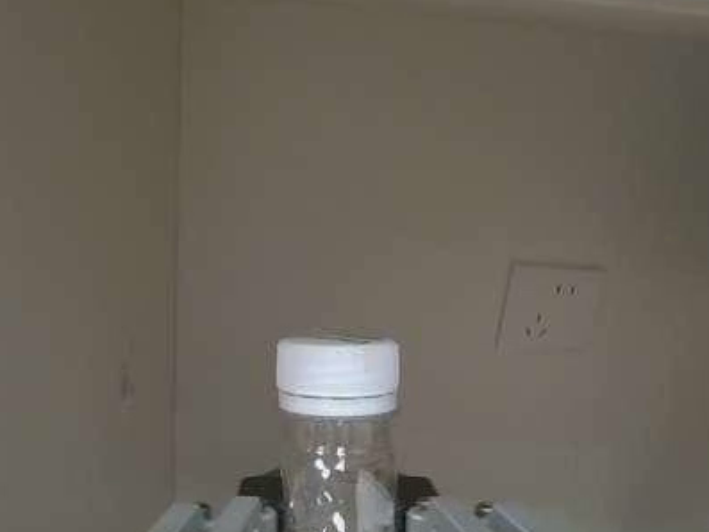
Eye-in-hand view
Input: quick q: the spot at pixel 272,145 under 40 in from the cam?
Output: yep
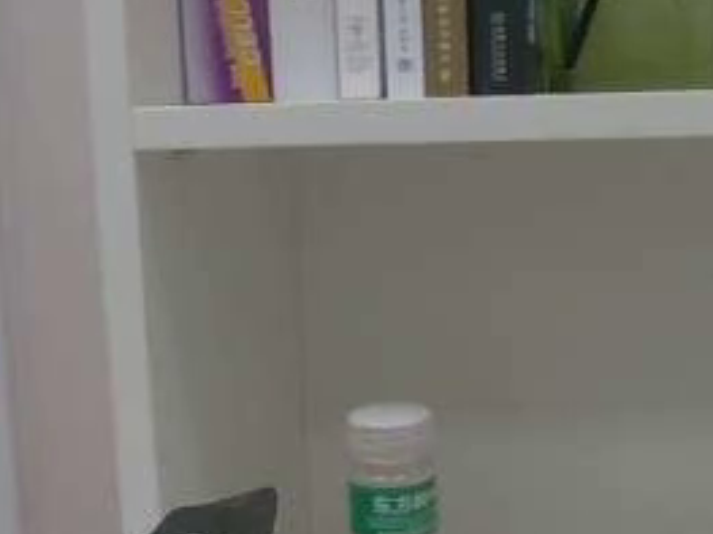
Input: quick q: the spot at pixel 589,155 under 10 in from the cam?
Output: nope
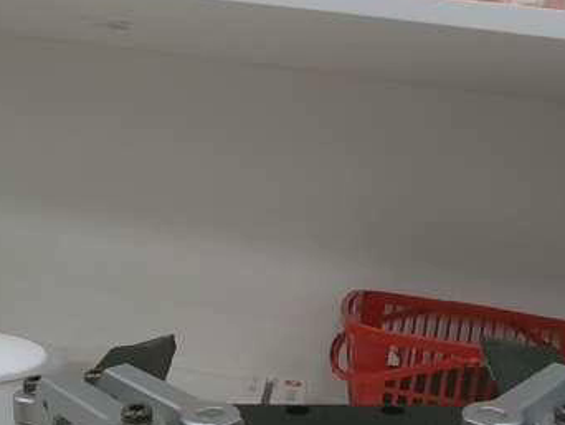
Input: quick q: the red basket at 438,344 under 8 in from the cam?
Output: nope
